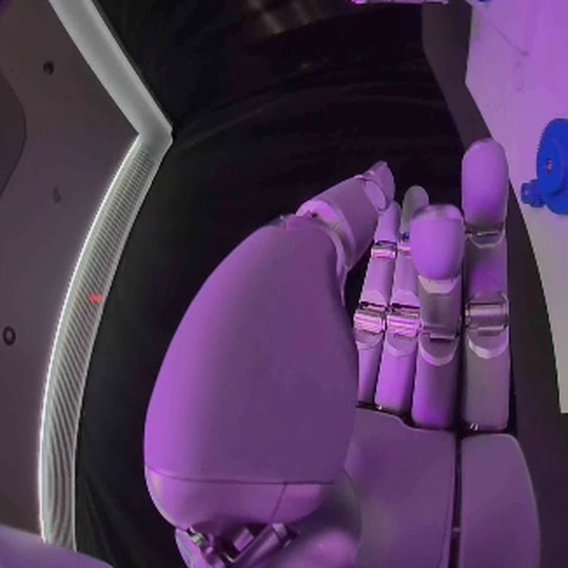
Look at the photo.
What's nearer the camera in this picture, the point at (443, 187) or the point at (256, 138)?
the point at (443, 187)

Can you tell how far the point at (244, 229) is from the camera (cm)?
about 92.9 centimeters

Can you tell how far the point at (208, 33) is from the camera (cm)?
about 98.7 centimeters

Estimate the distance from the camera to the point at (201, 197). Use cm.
about 113.2 centimeters

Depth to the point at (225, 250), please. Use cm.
about 94.1 centimeters

